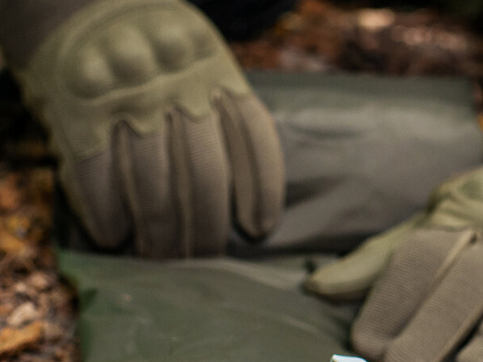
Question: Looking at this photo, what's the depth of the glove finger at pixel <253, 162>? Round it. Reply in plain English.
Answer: Close to 68 centimetres.

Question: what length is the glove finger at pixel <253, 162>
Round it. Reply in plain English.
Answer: 9 centimetres, roughly.

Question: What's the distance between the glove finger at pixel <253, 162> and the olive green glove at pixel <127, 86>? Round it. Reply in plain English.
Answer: ~9 centimetres

